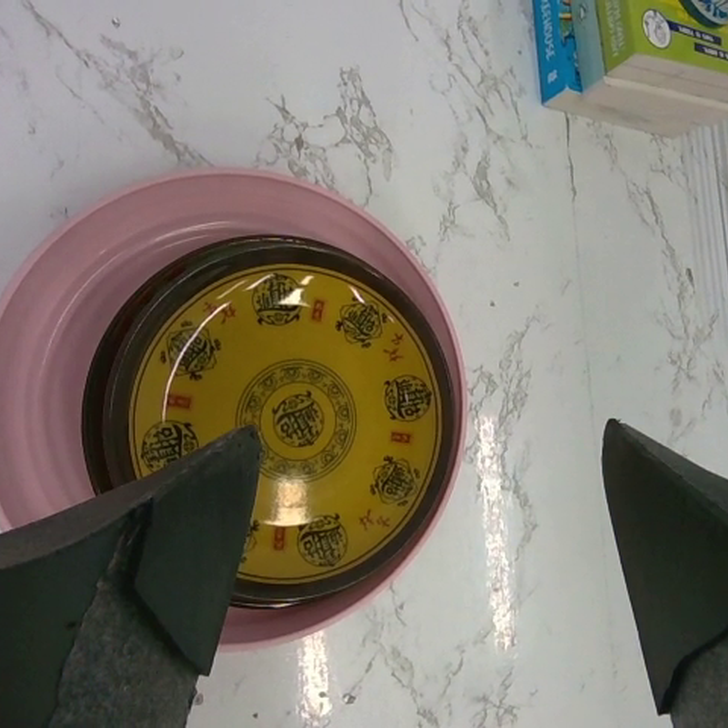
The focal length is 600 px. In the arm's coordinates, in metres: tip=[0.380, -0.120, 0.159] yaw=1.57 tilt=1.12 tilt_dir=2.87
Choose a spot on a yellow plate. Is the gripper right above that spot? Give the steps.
Yellow plate: pixel (298, 411)
Going straight down, the gripper lands at: (287, 452)
Error right in the picture ~ 0.004 m
Error up in the picture ~ 0.018 m
Picture right, in the arm's axes = (cos(yaw), sin(yaw)) = (cos(1.57), sin(1.57)) = (0.001, 1.000)
Picture up, in the arm's axes = (-sin(yaw), cos(yaw)) = (-1.000, 0.001)
Move = error right * picture right + error up * picture up = 0.004 * (0.001, 1.000) + 0.018 * (-1.000, 0.001) = (-0.018, 0.004) m
New position = tip + move = (0.380, -0.120) + (-0.018, 0.004) = (0.362, -0.116) m
Length of the move = sqrt((-0.018)**2 + 0.004**2) = 0.018 m
Lined up (within 0.02 m)? 0.018 < 0.02, so yes
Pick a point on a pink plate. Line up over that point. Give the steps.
Pink plate: pixel (47, 349)
Going straight down, the gripper lands at: (287, 452)
Error right in the picture ~ -0.093 m
Error up in the picture ~ 0.036 m
Picture right, in the arm's axes = (cos(yaw), sin(yaw)) = (cos(1.57), sin(1.57)) = (0.001, 1.000)
Picture up, in the arm's axes = (-sin(yaw), cos(yaw)) = (-1.000, 0.001)
Move = error right * picture right + error up * picture up = -0.093 * (0.001, 1.000) + 0.036 * (-1.000, 0.001) = (-0.036, -0.093) m
New position = tip + move = (0.380, -0.120) + (-0.036, -0.093) = (0.344, -0.213) m
Length of the move = sqrt((-0.036)**2 + (-0.093)**2) = 0.100 m
Lined up before moving (within 0.02 m)? 0.100 >= 0.02, so no
